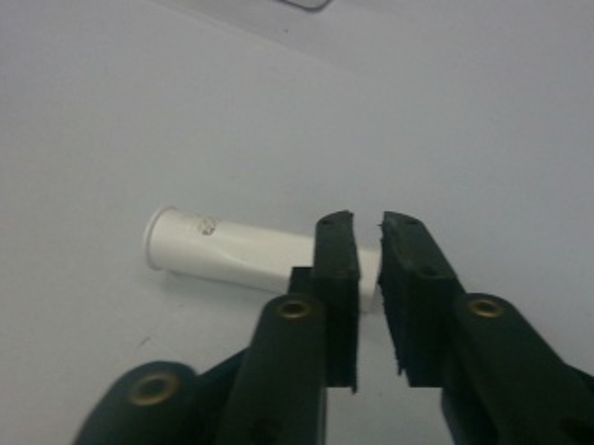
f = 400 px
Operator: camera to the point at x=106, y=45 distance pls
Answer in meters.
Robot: ~0.266 m
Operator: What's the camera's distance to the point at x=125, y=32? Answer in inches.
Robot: ~10.7 in
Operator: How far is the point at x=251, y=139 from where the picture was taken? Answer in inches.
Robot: ~8.2 in
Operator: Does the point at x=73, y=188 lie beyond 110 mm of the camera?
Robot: yes
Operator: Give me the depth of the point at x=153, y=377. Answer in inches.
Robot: ~2.4 in
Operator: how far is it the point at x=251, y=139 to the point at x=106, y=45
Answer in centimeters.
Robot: ~13.4 cm
